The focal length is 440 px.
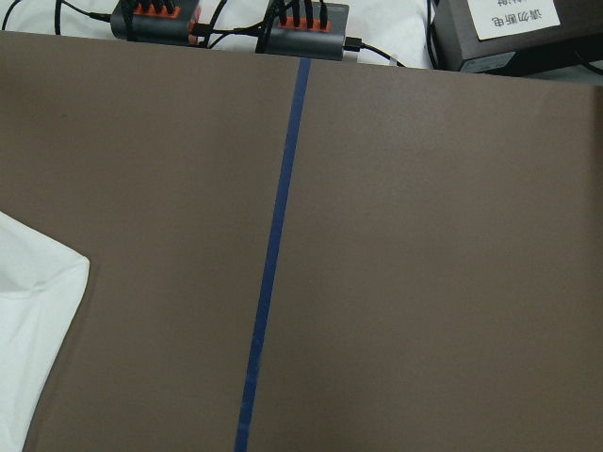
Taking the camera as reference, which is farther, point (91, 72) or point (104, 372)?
point (91, 72)

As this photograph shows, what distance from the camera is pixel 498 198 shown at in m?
0.366

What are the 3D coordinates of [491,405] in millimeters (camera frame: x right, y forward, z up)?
(148, 341, -142)

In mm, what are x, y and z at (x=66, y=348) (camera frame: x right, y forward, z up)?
(-203, 373, -107)

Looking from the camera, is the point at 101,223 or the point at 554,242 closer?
the point at 554,242

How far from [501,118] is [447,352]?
0.205m

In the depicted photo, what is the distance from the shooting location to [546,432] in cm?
33.5

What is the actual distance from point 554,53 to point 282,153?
303 mm

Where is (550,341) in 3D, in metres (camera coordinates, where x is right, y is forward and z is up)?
(0.197, 0.346, -0.093)

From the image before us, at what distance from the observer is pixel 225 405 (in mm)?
355

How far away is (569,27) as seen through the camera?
424 millimetres

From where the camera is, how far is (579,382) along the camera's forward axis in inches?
13.36

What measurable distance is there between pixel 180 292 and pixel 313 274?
4.52 inches

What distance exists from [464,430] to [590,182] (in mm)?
228

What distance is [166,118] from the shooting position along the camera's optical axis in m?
0.399

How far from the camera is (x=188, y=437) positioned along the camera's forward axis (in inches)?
13.91

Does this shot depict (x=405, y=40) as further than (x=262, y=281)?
Yes

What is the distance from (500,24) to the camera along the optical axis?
429 mm

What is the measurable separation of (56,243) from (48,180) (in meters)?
0.060

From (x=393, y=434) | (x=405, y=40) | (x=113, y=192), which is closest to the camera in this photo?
(x=393, y=434)

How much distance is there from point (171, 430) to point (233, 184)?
21.1 centimetres

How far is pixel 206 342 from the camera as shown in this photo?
0.364 meters

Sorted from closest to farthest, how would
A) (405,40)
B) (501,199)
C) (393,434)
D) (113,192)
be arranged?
(393,434) → (501,199) → (113,192) → (405,40)
